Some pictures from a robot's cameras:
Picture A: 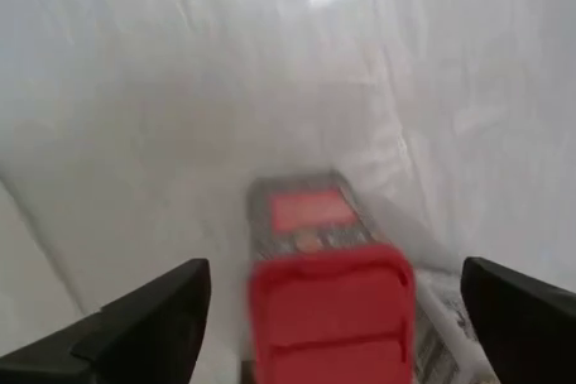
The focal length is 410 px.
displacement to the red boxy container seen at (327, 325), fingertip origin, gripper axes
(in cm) Roughly 0.4 cm left, 0.8 cm down and 0.9 cm back.
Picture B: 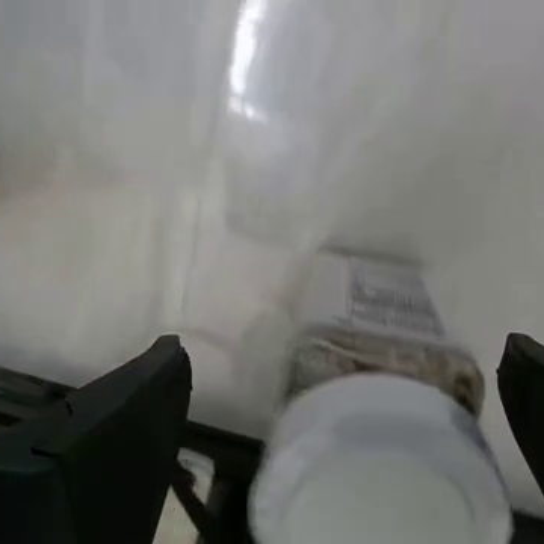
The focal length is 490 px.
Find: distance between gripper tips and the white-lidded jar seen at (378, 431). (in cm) It's 3.6 cm.
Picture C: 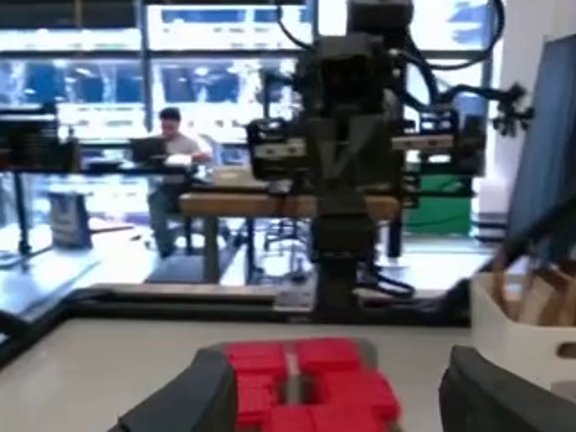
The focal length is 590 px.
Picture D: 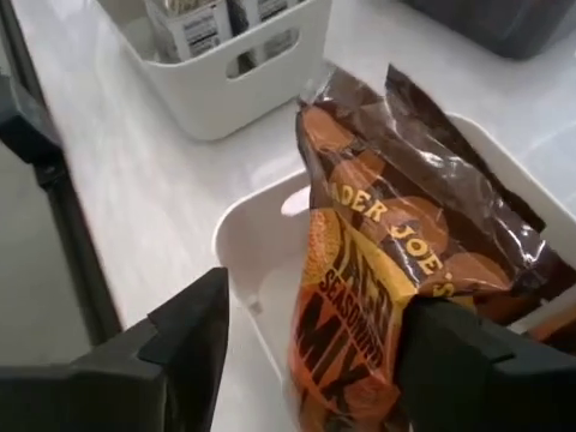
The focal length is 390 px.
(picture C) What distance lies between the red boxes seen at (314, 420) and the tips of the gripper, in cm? About 21.6 cm from the red boxes seen at (314, 420).
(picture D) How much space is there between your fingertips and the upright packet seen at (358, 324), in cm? Distance is 2.2 cm.
